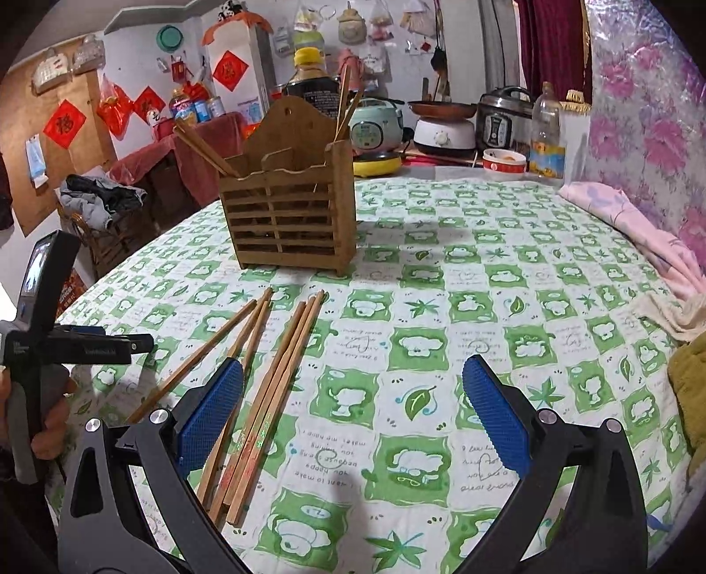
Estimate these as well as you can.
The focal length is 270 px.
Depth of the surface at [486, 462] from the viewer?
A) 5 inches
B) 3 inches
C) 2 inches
A) 5 inches
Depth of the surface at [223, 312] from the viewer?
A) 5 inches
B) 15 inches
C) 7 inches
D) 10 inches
D) 10 inches
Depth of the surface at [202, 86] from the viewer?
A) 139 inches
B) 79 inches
B) 79 inches
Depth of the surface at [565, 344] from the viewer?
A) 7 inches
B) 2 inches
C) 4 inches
A) 7 inches
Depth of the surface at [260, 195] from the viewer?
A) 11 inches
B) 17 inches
A) 11 inches
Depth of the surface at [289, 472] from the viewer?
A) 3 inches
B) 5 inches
B) 5 inches
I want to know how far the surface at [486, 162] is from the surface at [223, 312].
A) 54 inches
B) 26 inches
B) 26 inches
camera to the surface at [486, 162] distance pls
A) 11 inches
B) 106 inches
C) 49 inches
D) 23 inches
D) 23 inches
